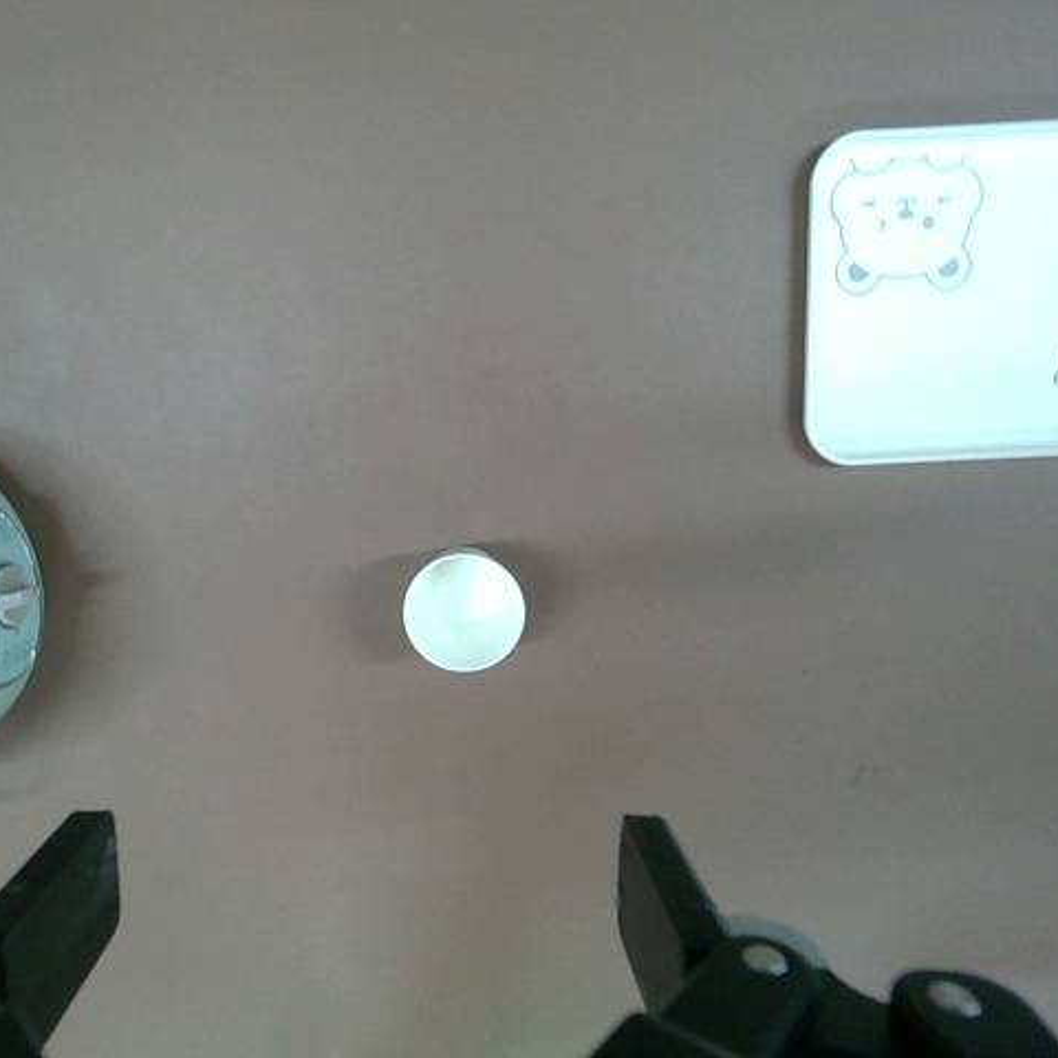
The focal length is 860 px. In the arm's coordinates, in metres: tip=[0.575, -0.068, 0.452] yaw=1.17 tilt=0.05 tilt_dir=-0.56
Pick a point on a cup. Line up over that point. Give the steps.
Cup: at (466, 607)
Where the gripper would land: (412, 537)
Error right in the picture ≈ 0.034 m
Error up in the picture ≈ -0.034 m
Picture right, in the arm's axes = (cos(yaw), sin(yaw)) = (cos(1.17), sin(1.17)) = (0.390, 0.921)
Picture up, in the arm's axes = (-sin(yaw), cos(yaw)) = (-0.921, 0.390)
Move = error right · picture right + error up · picture up = 0.034 · (0.390, 0.921) + (-0.034) · (-0.921, 0.390) = (0.045, 0.018) m
New position = tip + move = (0.575, -0.068) + (0.045, 0.018) = (0.620, -0.050) m
Length of the move = √(0.045² + 0.018²) = 0.048 m
Lined up to begin with (within 0.02 m)? 0.048 ≥ 0.02, so no
